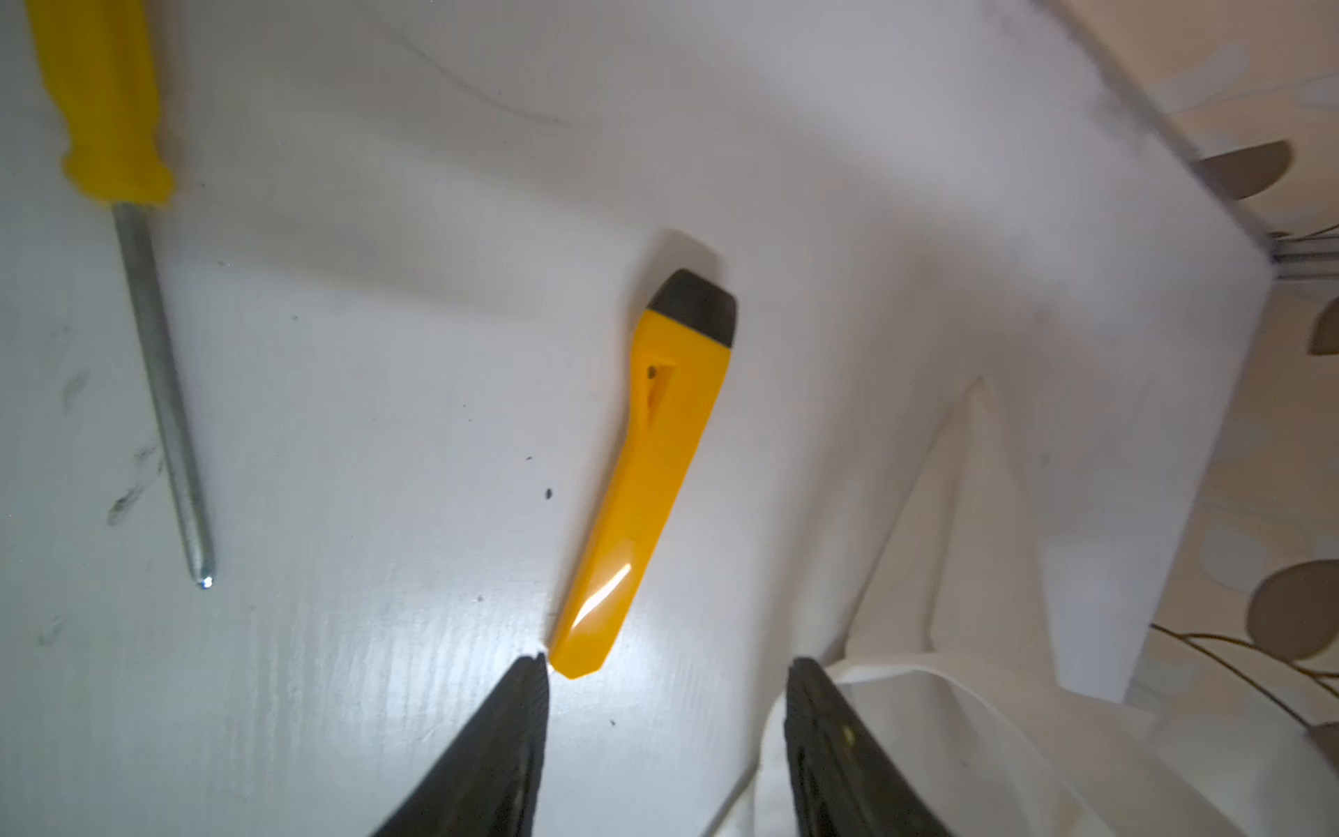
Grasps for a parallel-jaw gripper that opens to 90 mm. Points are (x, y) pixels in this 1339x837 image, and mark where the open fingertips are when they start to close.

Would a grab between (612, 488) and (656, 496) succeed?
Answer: No

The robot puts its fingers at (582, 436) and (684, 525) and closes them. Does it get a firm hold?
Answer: Yes

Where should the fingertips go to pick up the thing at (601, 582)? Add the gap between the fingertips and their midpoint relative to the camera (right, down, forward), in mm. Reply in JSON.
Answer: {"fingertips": [[581, 473], [687, 493]], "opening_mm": 48, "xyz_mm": [-12, 25, 187]}

